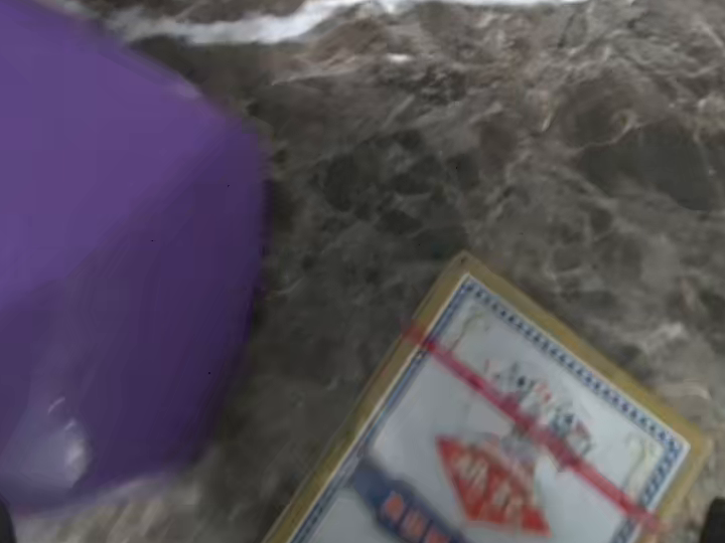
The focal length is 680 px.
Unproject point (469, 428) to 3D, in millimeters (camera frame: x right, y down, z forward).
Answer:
(21, 28, 139)

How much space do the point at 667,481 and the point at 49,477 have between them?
0.107 meters

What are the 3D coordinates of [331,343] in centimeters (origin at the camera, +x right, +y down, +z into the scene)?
(-0.7, 1.5, 16.5)

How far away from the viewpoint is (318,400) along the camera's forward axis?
164mm

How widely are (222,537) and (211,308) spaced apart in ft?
0.168

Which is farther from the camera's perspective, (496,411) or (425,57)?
(425,57)

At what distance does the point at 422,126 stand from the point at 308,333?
55 millimetres

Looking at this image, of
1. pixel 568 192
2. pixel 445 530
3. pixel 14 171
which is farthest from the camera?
pixel 568 192

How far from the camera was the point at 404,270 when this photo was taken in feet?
0.538

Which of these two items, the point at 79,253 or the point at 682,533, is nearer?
the point at 79,253

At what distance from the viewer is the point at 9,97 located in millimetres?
89

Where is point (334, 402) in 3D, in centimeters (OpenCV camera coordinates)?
(-0.7, 2.7, 16.4)

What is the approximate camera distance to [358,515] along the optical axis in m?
0.142

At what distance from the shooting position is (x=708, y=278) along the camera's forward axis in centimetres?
15.3

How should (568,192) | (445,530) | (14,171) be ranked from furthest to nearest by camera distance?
1. (568,192)
2. (445,530)
3. (14,171)

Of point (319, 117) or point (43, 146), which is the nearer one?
point (43, 146)

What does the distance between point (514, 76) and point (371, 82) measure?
0.036 meters

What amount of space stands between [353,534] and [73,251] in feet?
0.249

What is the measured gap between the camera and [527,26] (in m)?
0.166

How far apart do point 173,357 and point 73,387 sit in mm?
28

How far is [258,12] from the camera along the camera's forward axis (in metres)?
0.176

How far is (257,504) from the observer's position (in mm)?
164

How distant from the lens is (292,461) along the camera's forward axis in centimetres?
16.4
